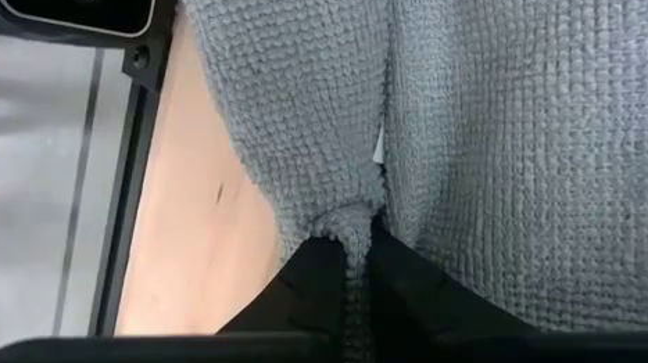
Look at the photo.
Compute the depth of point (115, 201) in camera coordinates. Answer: In this image, the depth of point (115, 201) is roughly 0.176m.
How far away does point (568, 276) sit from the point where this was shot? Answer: Point (568, 276) lies at roughly 0.080m from the camera.
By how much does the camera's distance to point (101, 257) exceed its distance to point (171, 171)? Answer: Point (101, 257) is more remote from the camera than point (171, 171) by 0.036m.
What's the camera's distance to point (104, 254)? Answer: From the look of it, point (104, 254) is 0.185m from the camera.
